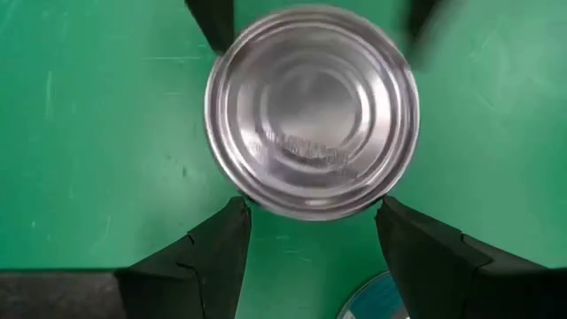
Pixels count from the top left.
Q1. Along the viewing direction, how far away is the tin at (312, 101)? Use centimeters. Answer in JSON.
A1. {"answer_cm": 12.1}

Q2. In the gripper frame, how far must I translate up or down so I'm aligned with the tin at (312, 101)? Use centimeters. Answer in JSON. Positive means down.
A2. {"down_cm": -3.8}

